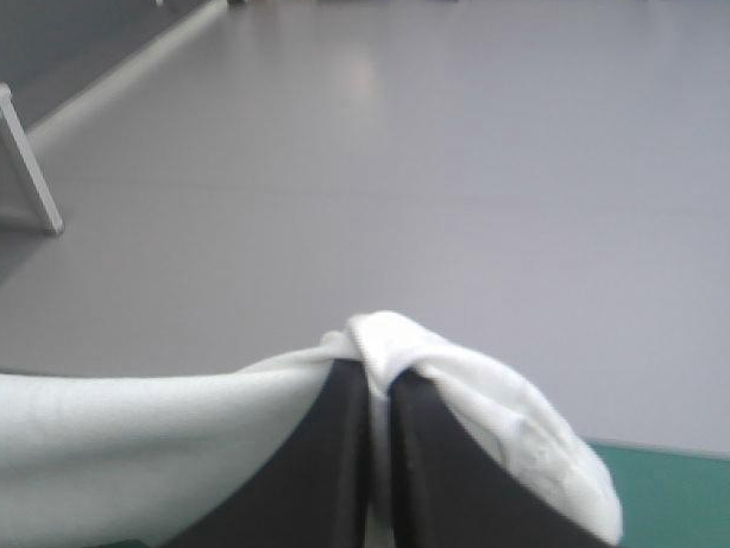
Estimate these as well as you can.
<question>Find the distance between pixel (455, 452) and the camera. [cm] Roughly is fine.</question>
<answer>8 cm</answer>
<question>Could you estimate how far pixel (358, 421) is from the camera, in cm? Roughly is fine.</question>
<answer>10 cm</answer>
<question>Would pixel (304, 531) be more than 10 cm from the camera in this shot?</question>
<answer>No</answer>
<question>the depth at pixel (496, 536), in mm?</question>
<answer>63 mm</answer>
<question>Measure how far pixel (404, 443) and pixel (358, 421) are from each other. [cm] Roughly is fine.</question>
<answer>1 cm</answer>
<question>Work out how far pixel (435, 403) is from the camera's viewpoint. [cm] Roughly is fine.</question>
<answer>10 cm</answer>
